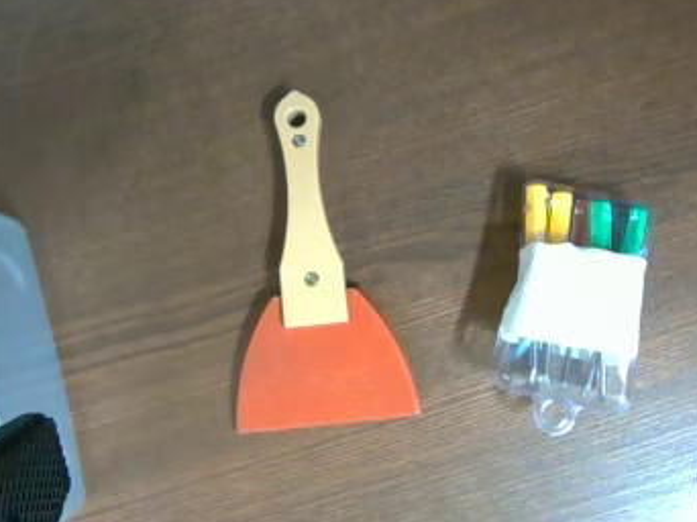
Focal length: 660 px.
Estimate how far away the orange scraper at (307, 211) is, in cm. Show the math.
Physical size ≈ 18.1 cm
Edge pixels: (296, 92), (329, 422)
Apparent size = √((329 - 296)² + (422 - 92)²) = 332 px
Distance from the camera = focal length × physical size / apparent size = 660 × 18.1 / 332 = 36.0 cm
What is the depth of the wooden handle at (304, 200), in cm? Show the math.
Physical size ≈ 12.9 cm
Edge pixels: (295, 92), (316, 325)
Apparent size = √((316 - 295)² + (325 - 92)²) = 234 px
Distance from the camera = focal length × physical size / apparent size = 660 × 12.9 / 234 = 36.4 cm
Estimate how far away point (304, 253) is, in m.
0.36
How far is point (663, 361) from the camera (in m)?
0.36
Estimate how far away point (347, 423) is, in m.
0.36
